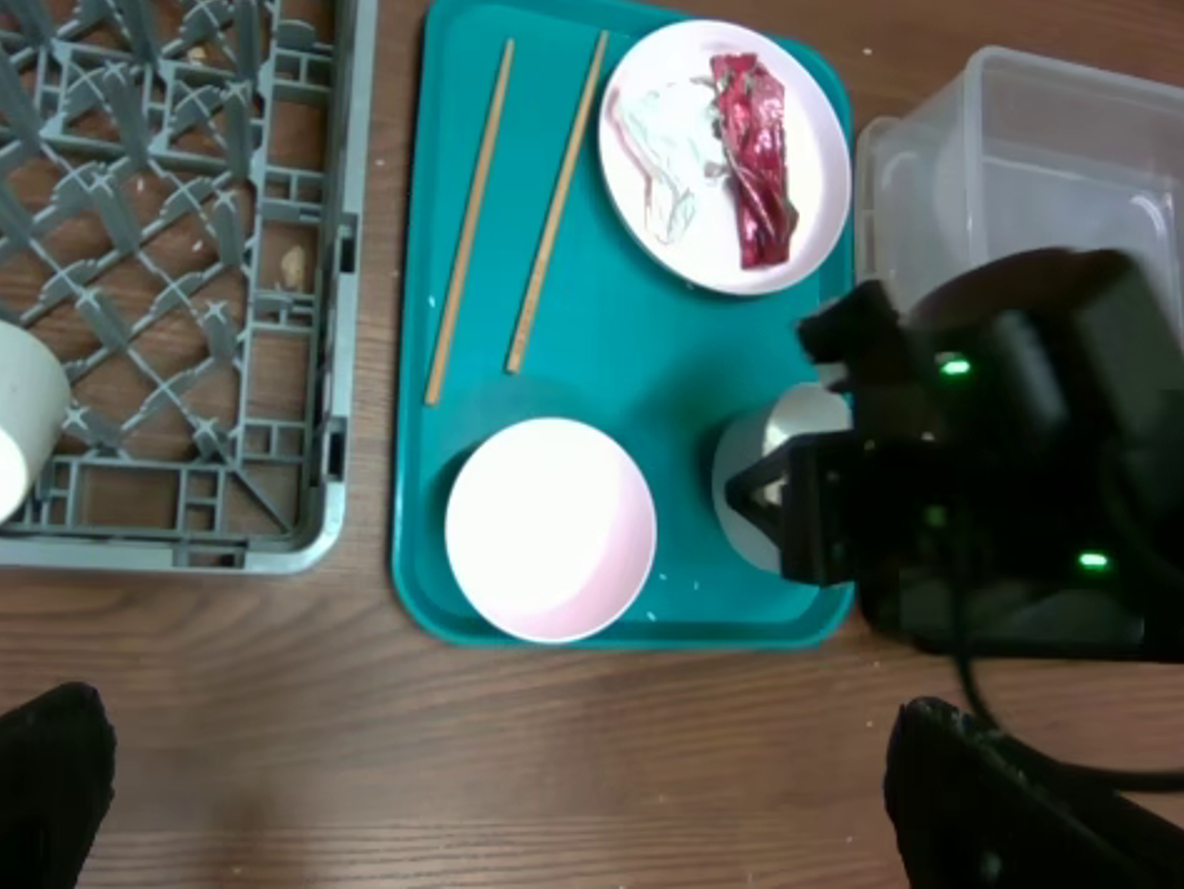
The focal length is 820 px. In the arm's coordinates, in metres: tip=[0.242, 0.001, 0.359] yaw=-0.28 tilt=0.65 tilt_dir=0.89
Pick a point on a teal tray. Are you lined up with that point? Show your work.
Teal tray: at (663, 355)
Where the gripper would land if lowered vertically: (306, 587)
Error right in the image ≈ 0.216 m
Error up in the image ≈ 0.147 m
Image right, in the arm's axes = (cos(yaw), sin(yaw)) = (cos(-0.28), sin(-0.28)) = (0.961, -0.276)
Image up, in the arm's axes = (-sin(yaw), cos(yaw)) = (0.276, 0.961)
Move = error right × image right + error up × image up = 0.216 × (0.961, -0.276) + 0.147 × (0.276, 0.961) = (0.248, 0.082) m
Target = tip + move = (0.242, 0.001) + (0.248, 0.082) = (0.490, 0.083) m
Length of the move = √(0.248² + 0.082²) = 0.261 m
Lined up (within 0.02 m)? 0.261 ≥ 0.02, so no
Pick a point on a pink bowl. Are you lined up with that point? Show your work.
Pink bowl: at (553, 505)
Where the gripper would land if lowered vertically: (306, 587)
Error right in the image ≈ 0.133 m
Error up in the image ≈ 0.049 m
Image right, in the arm's axes = (cos(yaw), sin(yaw)) = (cos(-0.28), sin(-0.28)) = (0.961, -0.276)
Image up, in the arm's axes = (-sin(yaw), cos(yaw)) = (0.276, 0.961)
Move = error right × image right + error up × image up = 0.133 × (0.961, -0.276) + 0.049 × (0.276, 0.961) = (0.141, 0.010) m
Target = tip + move = (0.242, 0.001) + (0.141, 0.010) = (0.383, 0.011) m
Length of the move = √(0.141² + 0.010²) = 0.141 m
Lined up (within 0.02 m)? 0.141 ≥ 0.02, so no
